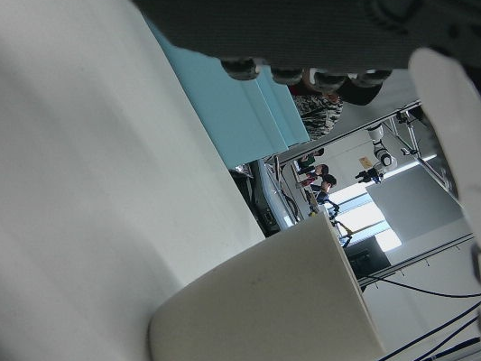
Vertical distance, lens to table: 11 centimetres
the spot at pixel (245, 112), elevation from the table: 6 centimetres
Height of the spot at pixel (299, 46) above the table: 12 centimetres
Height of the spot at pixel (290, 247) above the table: 9 centimetres
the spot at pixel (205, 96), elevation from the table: 2 centimetres
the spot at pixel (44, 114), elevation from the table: 0 centimetres
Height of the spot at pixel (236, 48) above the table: 11 centimetres
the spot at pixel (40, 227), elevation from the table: 0 centimetres
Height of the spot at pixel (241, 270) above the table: 6 centimetres
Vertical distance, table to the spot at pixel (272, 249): 8 centimetres
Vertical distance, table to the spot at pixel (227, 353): 4 centimetres
